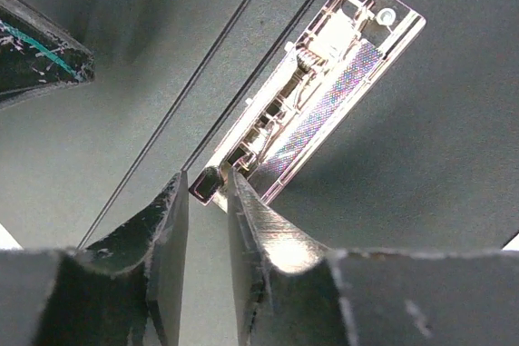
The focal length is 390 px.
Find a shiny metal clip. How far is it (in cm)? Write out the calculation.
Pixel: (364, 26)
Opposite edges: (269, 77), (334, 126)
Apparent size = sqrt((334 - 269)^2 + (126 - 77)^2) = 81 px
Actual size ≈ 2.9 cm
Distance from the camera = focal length * actual size / apparent size = 390 * 2.9 / 81 = 14.0 cm
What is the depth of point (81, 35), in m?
0.18
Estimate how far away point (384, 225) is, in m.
0.14
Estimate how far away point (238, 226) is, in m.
0.10
